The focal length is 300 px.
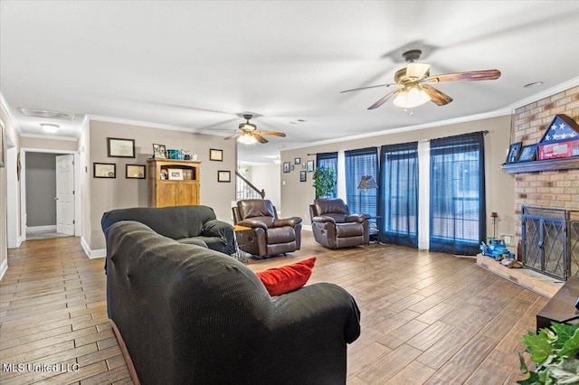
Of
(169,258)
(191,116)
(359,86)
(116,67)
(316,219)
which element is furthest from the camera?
(316,219)

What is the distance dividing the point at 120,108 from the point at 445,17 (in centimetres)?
422

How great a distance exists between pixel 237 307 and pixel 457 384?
1.57m

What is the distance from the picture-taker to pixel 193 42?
2391 mm

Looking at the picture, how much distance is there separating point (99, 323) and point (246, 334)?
220cm

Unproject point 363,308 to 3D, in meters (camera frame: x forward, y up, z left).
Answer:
(2.77, -1.09, -0.69)

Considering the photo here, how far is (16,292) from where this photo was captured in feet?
10.4

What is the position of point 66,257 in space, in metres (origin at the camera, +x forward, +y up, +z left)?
(4.84, -1.05, 3.63)

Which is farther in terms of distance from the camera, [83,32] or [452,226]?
[452,226]

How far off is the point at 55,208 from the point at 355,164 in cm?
772

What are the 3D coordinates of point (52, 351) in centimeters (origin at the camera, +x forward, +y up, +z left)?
(207, -111, 165)

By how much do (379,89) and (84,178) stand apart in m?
5.23

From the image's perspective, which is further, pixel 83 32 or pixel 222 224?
pixel 222 224

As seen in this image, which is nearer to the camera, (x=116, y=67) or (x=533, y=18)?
(x=533, y=18)

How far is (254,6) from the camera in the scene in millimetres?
1929

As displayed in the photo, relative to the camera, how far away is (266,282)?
1261 millimetres

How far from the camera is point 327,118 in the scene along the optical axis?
5.01 metres

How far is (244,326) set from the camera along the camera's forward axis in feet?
3.10

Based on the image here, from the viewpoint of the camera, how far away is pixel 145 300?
128 cm

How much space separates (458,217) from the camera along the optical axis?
5004mm

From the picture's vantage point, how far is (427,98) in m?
2.77

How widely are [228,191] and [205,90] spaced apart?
10.1ft

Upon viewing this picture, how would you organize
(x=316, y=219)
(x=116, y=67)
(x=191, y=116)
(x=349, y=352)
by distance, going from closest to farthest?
(x=349, y=352), (x=116, y=67), (x=191, y=116), (x=316, y=219)
